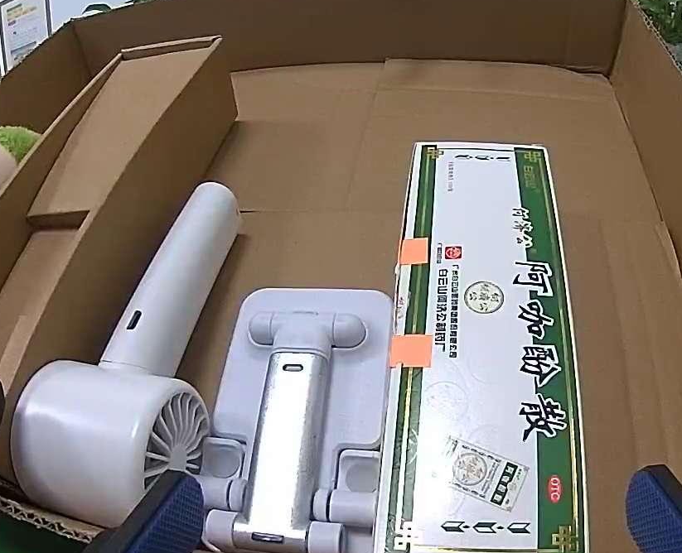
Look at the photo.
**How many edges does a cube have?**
A cube has 12 edges.

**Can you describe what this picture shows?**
An open cardboard box holds a white handheld fan, a folded stand and a white-and-green package with Chinese writing, with gripper fingers visible at the bottom edges.

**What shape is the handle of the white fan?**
It is a long, rounded cylinder.

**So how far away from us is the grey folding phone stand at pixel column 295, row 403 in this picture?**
7.3 inches

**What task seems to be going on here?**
Picking or packing items in a box

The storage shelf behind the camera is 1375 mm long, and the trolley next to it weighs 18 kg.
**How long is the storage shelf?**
The storage shelf is 1375 mm long.

